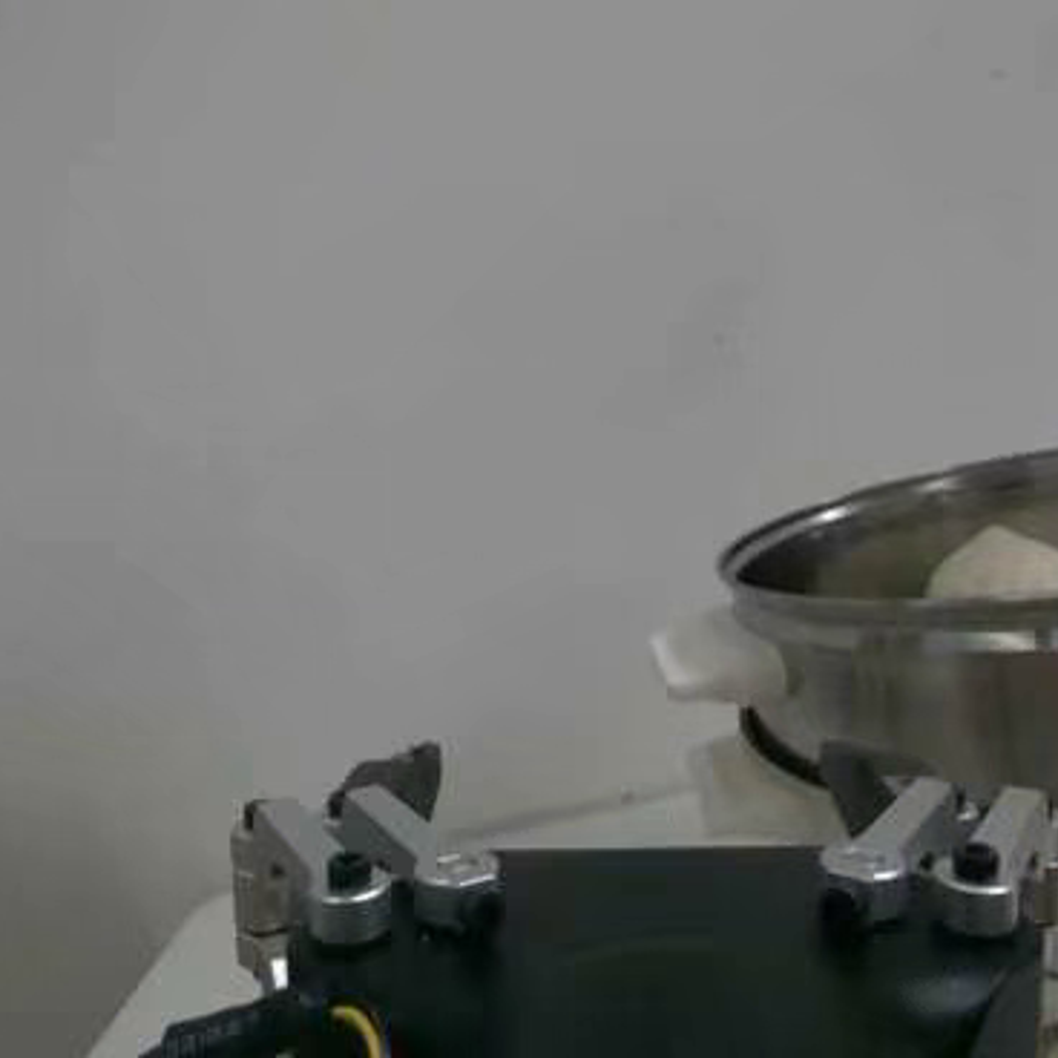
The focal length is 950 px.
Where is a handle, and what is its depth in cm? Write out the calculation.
Position in the image: (720, 662)
Edge pixels: (665, 682), (771, 646)
Span in the image = √((771 − 665)² + (682 − 646)²) = 112 px
Physical span ≈ 4.3 cm
Distance from the camera = focal length × physical span / span in the image = 950 × 4.3 / 112 = 36.5 cm
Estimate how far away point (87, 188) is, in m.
0.649
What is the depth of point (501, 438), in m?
0.684
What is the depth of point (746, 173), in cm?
66.1
